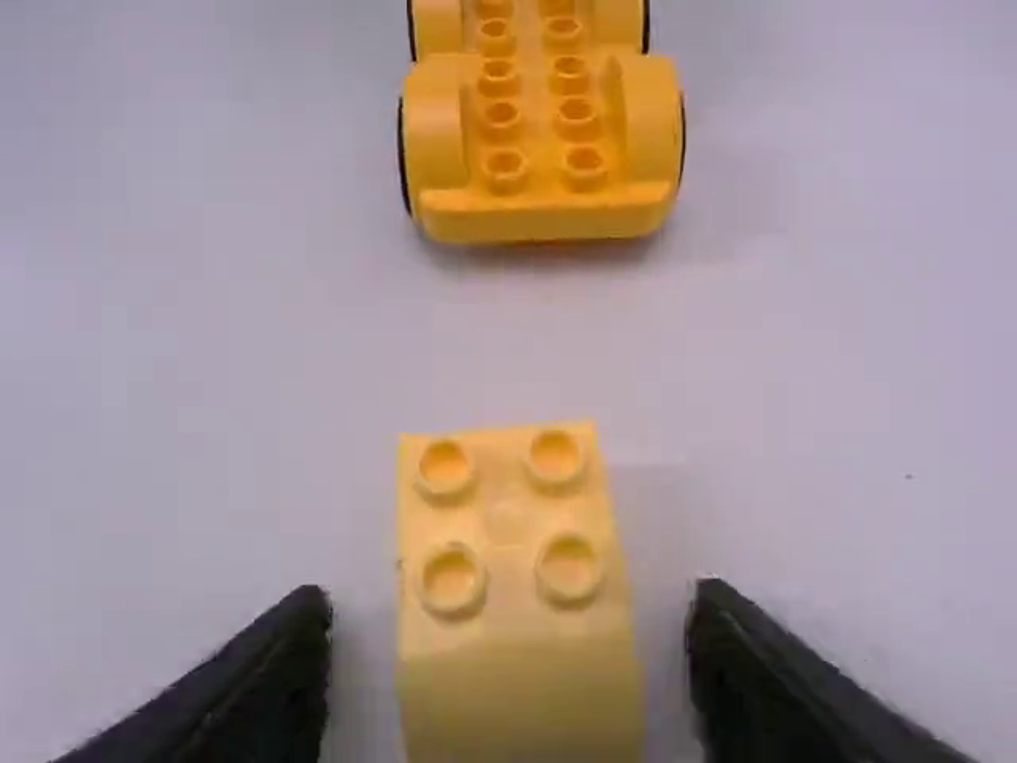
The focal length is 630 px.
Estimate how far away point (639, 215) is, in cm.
12.6
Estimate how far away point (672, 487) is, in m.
0.115
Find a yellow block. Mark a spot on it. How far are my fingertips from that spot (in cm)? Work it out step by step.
Where the fingertips would meet: pixel (515, 617), depth ≈ 9.5 cm
Yellow block: pixel (517, 650), depth ≈ 7.7 cm
Ahead = object depth - fingertip depth = 7.7 - 9.5 = -1.8 cm
Right of the fingertips ≈ 0.0 cm
Down from the fingertips ≈ -0.3 cm
Total distance = sqrt(ahead^2 + right^2 + down^2) = sqrt((-1.8)^2 + 0.0^2 + (-0.3)^2) = 1.8 cm
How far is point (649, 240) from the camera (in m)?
0.147
